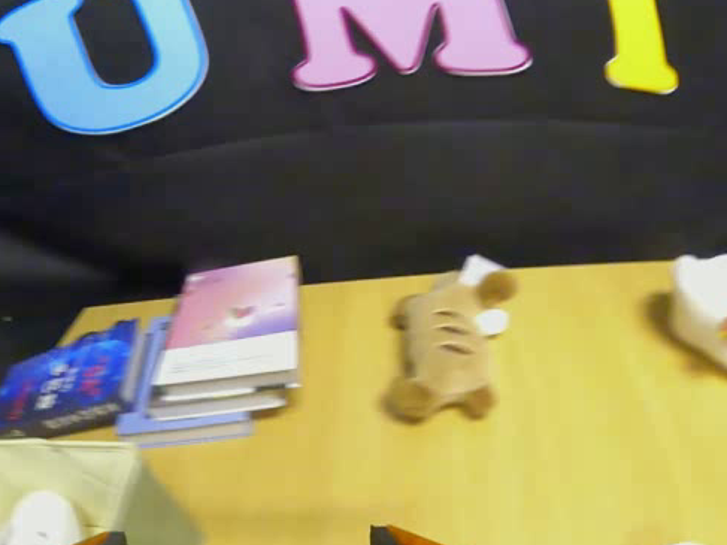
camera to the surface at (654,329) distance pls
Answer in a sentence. Judging by eye, the surface at (654,329) is 593mm from the camera.
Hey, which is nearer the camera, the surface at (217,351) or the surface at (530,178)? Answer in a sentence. Between the surface at (217,351) and the surface at (530,178), the one that comes first in depth is the surface at (217,351).
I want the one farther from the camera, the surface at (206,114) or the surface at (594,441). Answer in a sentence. Given the surface at (206,114) and the surface at (594,441), the farther one from the lens is the surface at (206,114).
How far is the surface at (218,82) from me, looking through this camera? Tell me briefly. The camera is separated from the surface at (218,82) by 645mm.
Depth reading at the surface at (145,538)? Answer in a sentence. From where the picture was taken, the surface at (145,538) is about 288mm away.
